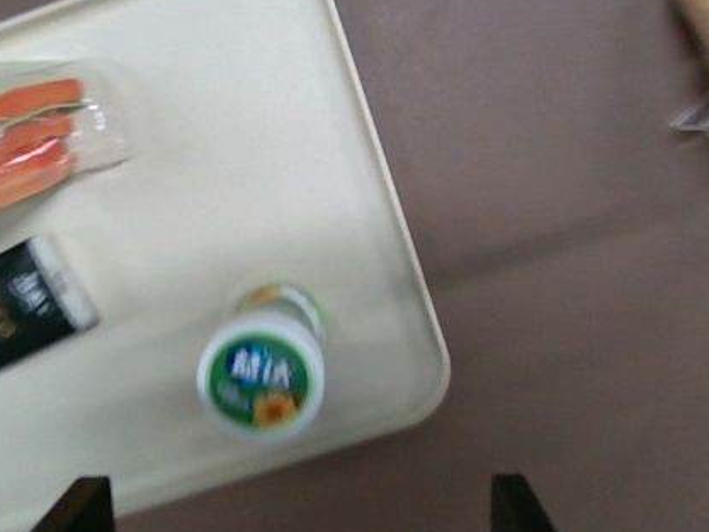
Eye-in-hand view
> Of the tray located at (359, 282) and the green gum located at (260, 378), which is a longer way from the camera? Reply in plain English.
It's the tray.
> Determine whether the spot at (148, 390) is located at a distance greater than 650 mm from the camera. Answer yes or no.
no
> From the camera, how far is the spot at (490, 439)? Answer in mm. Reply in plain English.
Estimated at 378 mm.
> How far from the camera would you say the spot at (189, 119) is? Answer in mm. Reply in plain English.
Close to 342 mm.
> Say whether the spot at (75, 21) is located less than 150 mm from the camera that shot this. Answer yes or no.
no
